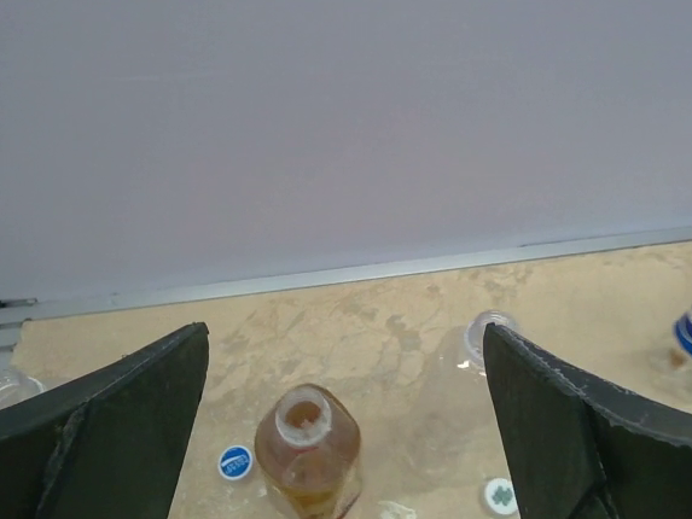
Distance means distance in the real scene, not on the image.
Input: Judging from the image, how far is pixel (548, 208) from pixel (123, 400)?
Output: 54.4 cm
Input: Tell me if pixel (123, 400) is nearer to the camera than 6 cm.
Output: No
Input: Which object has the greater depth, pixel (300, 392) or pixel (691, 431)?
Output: Pixel (300, 392)
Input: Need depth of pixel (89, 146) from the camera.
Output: 40.8 cm
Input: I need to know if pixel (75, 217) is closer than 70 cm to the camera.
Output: Yes
